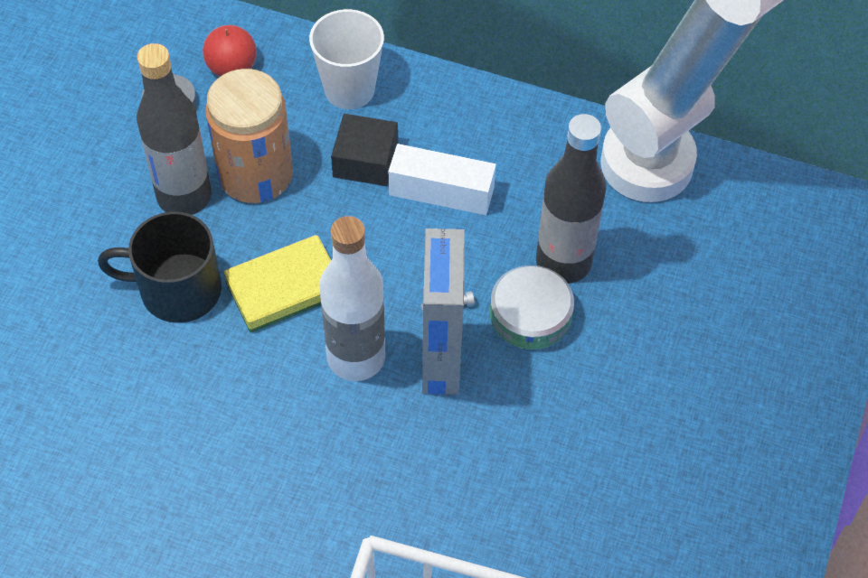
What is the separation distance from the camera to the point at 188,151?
1.560m

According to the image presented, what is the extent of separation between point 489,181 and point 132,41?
1.534 ft

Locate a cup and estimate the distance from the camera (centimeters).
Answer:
(347, 47), 172.3 centimeters

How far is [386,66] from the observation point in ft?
5.771

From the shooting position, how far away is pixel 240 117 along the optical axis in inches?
60.85

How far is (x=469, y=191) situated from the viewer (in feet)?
5.322

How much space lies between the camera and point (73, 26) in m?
1.784

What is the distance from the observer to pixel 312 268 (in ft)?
5.206

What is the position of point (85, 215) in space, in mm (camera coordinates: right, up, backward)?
(-375, 79, -1647)

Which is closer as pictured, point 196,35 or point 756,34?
point 196,35

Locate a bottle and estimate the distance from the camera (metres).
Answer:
[171,136], 1.529 metres

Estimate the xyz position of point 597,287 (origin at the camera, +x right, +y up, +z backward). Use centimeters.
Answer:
(17.1, 0.1, -160.7)

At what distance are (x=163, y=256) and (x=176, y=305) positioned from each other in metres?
0.083

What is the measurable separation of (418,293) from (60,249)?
383 mm

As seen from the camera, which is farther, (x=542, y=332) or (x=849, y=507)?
(x=542, y=332)

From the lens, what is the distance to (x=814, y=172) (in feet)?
5.539

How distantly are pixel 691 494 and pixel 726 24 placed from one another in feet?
1.477

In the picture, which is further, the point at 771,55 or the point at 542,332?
the point at 771,55

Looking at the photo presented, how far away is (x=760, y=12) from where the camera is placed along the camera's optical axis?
1.314m
